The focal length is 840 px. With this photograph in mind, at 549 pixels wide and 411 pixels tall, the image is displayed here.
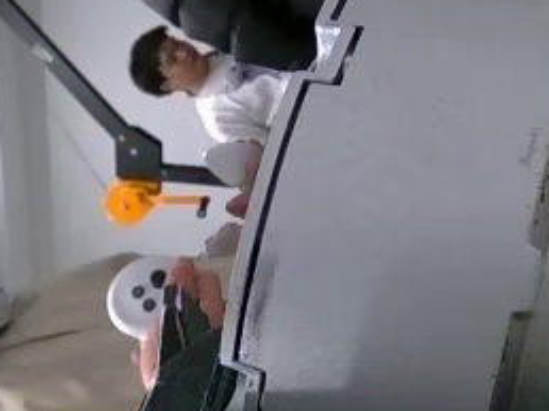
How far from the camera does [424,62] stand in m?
0.079

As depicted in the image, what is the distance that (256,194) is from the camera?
7.9 centimetres

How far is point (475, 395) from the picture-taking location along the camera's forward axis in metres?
0.071

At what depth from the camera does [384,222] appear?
0.073 metres

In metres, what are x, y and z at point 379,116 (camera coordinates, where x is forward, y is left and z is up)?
(0.077, -0.010, 0.008)

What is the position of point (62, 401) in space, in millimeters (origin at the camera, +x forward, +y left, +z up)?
(712, 180, -167)

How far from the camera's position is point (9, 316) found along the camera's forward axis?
0.790m

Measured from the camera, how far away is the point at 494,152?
7.3cm

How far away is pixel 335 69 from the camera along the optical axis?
8.1 cm

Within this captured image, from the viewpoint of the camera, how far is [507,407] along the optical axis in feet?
0.241

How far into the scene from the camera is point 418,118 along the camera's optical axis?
0.076 m

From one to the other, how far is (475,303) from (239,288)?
21 mm

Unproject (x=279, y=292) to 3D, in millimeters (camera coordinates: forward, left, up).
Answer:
(74, 0, -8)
